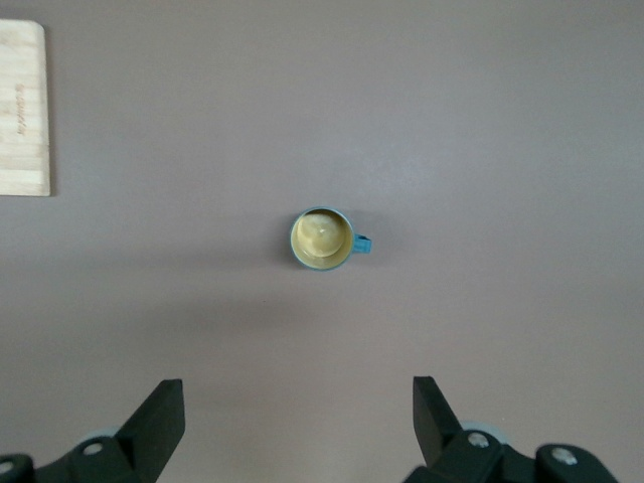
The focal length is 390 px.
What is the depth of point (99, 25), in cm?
54.8
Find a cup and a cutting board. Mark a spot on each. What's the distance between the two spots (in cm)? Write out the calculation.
Cup: pixel (325, 238), depth ≈ 58.4 cm
Cutting board: pixel (23, 72), depth ≈ 54.0 cm
Difference in the image plane ≈ 48.1 cm
Depth difference = 58.4 − 54.0 = 4.4 cm
Total distance = √(difference in the image plane² + depth difference²) = √(48.1² + 4.4²) = 48.3 cm
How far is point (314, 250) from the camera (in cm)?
58.5
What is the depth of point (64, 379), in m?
0.601
